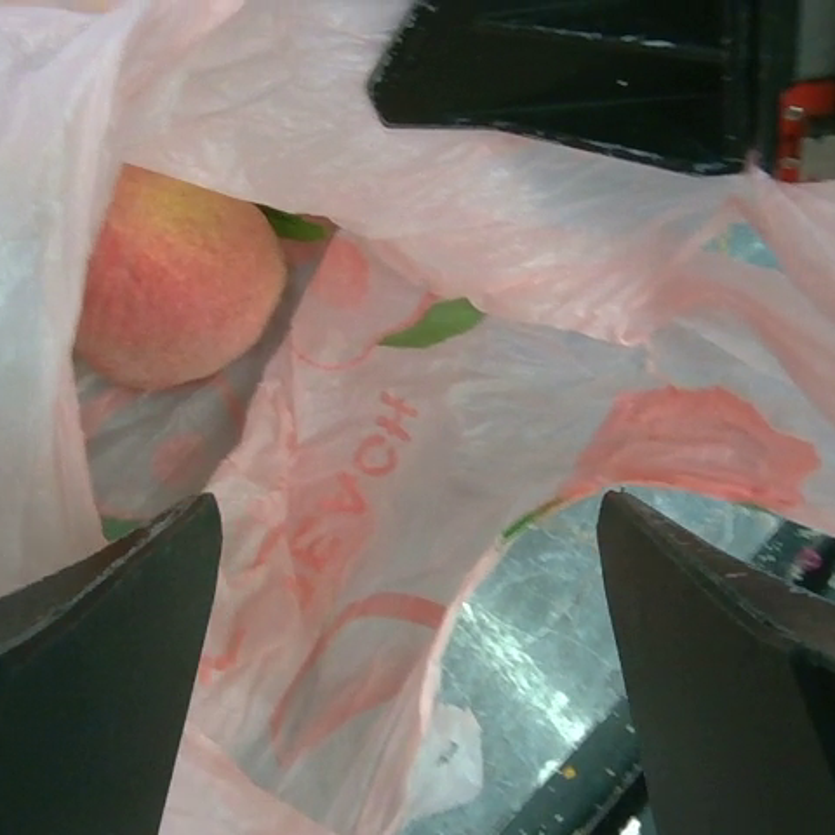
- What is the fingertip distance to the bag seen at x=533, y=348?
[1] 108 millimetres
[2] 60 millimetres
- 1
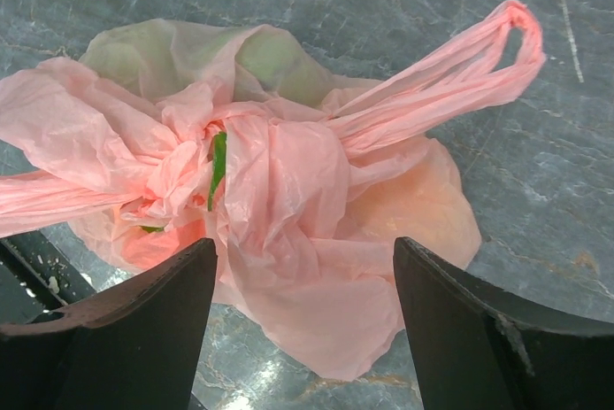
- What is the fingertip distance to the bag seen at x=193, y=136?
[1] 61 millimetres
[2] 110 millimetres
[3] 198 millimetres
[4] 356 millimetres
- 1
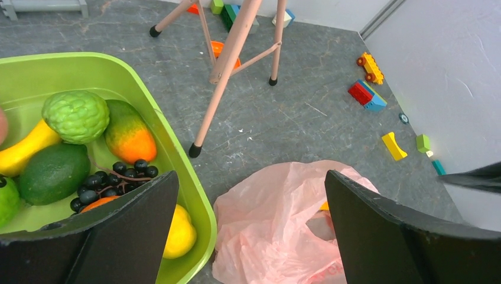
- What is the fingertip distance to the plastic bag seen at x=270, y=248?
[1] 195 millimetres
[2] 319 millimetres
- 1
